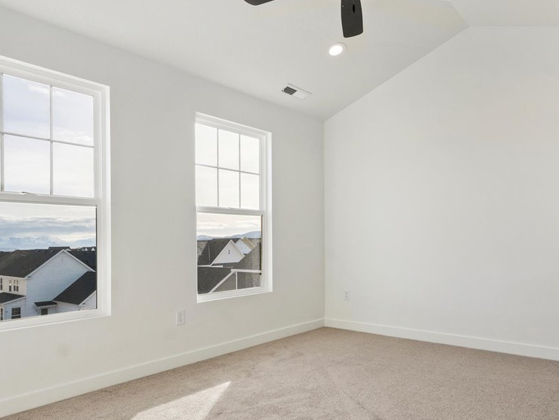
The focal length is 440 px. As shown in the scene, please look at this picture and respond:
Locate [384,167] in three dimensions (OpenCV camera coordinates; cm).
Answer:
(114, -46, 466)

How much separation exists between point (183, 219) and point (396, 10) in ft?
7.96

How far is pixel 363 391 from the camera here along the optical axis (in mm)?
2865

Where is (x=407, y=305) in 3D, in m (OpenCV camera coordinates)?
(1.34, 1.00, 4.38)

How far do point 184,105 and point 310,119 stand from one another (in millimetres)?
1684

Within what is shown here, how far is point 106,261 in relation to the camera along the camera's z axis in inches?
130

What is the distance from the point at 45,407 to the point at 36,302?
66cm

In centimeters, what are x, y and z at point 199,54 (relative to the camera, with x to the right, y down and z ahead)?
(-61, -121, 362)

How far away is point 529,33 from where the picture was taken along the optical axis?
369 cm

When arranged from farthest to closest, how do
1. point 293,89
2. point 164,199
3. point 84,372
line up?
point 293,89 > point 164,199 > point 84,372

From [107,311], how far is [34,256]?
592 mm

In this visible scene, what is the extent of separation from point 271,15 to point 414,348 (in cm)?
309

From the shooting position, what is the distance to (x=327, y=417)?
2478 millimetres

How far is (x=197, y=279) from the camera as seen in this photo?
155 inches

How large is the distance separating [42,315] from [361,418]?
7.13ft

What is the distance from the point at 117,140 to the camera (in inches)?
134

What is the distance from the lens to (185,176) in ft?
12.5

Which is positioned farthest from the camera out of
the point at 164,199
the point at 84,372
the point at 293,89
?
the point at 293,89

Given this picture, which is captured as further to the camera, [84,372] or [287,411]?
[84,372]

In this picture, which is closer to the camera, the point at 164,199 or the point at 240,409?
the point at 240,409

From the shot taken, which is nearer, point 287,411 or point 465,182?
point 287,411

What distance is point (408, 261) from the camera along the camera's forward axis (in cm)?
440

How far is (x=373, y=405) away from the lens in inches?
103
